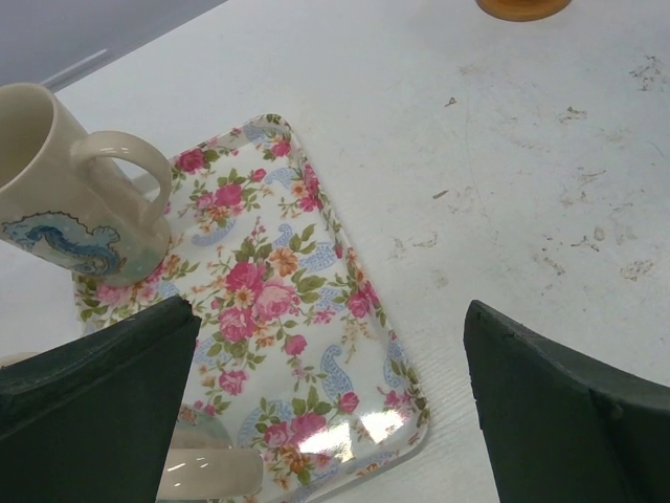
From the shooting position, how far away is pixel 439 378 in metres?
0.287

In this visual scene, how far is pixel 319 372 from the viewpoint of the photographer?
0.993 ft

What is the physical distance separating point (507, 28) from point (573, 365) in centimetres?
40.1

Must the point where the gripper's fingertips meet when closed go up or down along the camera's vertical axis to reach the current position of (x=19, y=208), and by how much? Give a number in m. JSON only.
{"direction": "up", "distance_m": 0.043}

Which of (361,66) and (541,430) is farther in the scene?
(361,66)

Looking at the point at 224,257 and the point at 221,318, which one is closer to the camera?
the point at 221,318

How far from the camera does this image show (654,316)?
0.274 m

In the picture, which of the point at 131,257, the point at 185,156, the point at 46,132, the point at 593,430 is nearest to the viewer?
the point at 593,430

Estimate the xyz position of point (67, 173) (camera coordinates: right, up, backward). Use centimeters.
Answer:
(-15.6, 4.6, -26.5)

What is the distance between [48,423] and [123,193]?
0.872ft

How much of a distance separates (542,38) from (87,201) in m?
0.385

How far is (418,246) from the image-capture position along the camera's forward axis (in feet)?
1.084

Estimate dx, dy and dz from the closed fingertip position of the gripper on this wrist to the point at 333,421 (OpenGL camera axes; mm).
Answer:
(2, -90, -138)

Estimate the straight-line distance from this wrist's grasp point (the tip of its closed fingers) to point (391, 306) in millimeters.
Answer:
172

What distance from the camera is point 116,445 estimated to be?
9.9 centimetres

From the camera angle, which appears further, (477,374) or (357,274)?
(357,274)

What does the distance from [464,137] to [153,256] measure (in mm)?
266

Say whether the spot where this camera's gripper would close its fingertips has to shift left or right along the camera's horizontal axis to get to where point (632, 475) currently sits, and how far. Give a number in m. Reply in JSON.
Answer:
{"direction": "right", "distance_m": 0.044}

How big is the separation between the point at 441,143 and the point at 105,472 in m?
0.331

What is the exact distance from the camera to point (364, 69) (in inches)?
16.53

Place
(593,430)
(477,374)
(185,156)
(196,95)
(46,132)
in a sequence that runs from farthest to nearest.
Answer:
(196,95)
(185,156)
(46,132)
(477,374)
(593,430)

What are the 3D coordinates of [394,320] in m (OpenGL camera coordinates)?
(0.041, -0.047, -0.310)

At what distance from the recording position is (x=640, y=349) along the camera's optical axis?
0.268 metres

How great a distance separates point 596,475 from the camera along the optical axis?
0.225 ft

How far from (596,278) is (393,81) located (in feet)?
0.777

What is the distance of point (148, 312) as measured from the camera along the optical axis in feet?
0.415

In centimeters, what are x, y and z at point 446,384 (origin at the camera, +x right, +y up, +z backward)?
(7.1, -8.4, -28.5)
